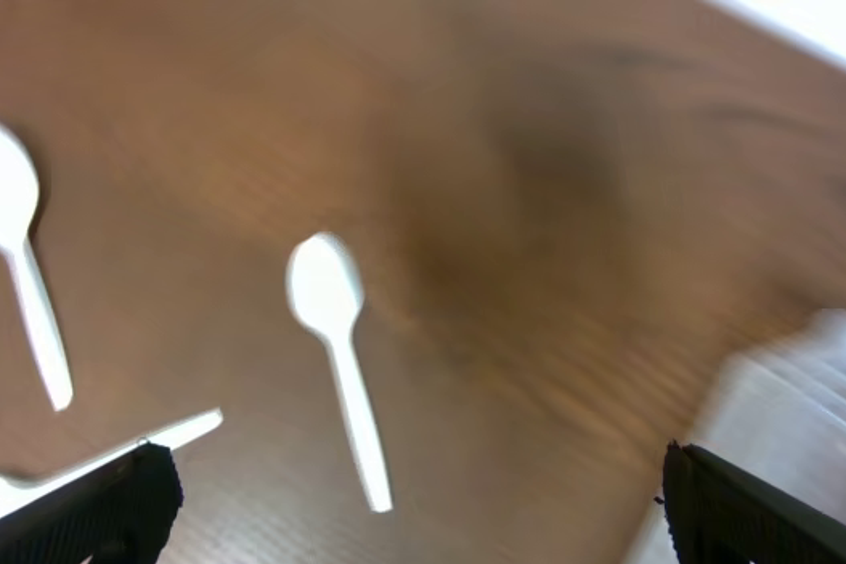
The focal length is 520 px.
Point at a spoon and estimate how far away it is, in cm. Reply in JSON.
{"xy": [323, 283], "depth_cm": 31.8}
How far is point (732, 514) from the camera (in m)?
0.073
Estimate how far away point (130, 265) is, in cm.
31.2
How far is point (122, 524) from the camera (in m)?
0.082
